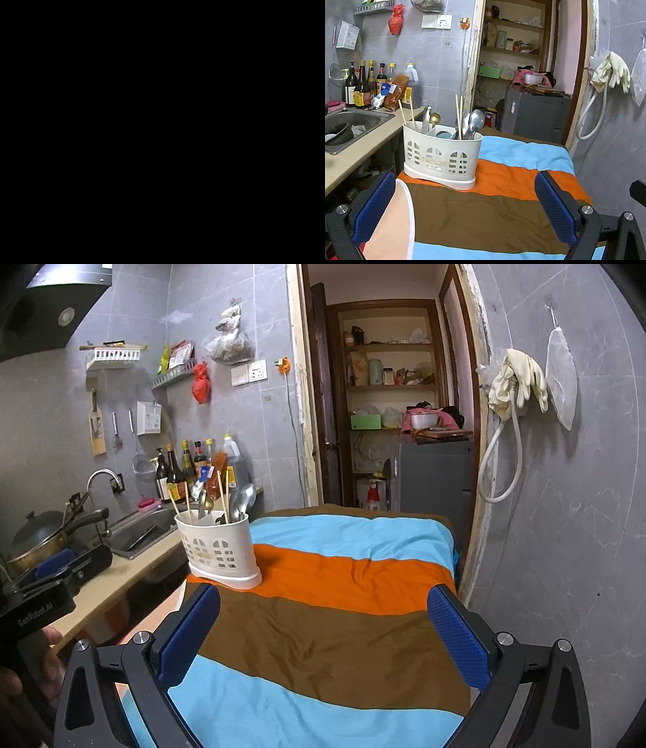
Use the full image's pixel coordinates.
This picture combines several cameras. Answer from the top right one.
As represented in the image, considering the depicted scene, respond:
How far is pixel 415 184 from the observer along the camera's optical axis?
37.1cm

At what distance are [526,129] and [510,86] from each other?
18.11 inches

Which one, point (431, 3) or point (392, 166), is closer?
point (431, 3)

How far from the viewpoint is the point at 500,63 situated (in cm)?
214.6

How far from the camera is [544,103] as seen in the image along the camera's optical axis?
134.4 centimetres

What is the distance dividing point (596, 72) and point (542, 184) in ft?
3.141

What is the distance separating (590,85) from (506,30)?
60.23 inches

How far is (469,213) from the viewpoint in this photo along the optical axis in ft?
1.059

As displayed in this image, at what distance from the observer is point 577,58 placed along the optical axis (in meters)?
1.293

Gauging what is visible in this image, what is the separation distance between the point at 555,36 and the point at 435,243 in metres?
2.245

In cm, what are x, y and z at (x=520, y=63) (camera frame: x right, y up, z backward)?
(47.4, 87.2, -213.8)

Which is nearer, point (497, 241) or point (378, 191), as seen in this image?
point (378, 191)

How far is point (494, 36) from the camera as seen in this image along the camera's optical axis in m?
1.984

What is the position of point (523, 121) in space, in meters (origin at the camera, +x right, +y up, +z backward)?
(0.307, 0.069, -1.383)

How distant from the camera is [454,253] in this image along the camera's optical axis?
0.750 ft

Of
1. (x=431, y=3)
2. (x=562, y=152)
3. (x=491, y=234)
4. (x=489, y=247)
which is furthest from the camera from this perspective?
(x=431, y=3)

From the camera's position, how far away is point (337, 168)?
328 mm
